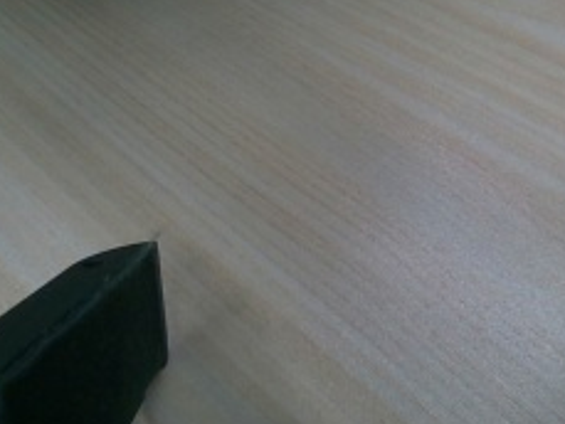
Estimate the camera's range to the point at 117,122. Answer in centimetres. 13.0 cm
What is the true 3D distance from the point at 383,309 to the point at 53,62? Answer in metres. 0.101 m
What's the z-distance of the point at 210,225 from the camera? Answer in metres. 0.113 m
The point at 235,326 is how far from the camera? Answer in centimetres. 10.2 cm
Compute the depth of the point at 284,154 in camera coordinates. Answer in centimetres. 11.9 cm
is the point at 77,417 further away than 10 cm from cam No
